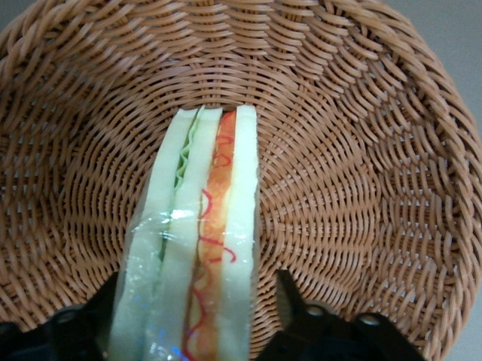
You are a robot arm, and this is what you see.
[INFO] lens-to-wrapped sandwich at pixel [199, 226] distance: 12 cm.
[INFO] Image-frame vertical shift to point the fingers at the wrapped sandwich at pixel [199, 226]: Up.
